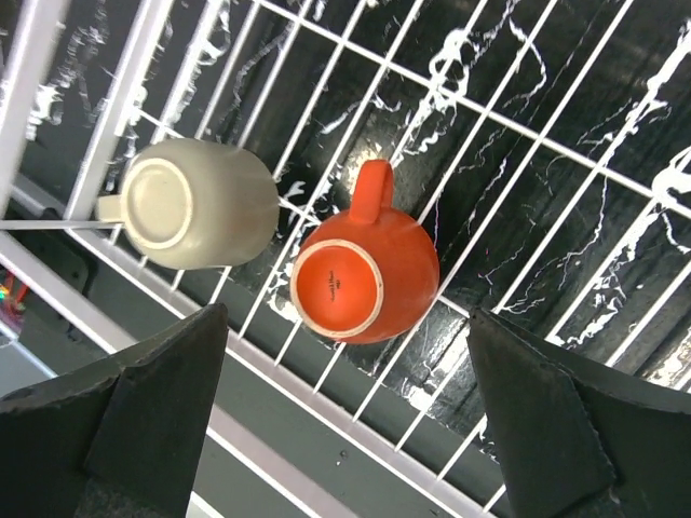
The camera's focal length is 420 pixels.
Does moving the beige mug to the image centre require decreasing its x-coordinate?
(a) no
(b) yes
(a) no
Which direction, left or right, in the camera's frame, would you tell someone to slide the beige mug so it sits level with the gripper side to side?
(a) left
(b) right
(b) right
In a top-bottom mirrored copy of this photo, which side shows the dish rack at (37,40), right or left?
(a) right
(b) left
(b) left
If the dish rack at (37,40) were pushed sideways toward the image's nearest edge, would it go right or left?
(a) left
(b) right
(a) left
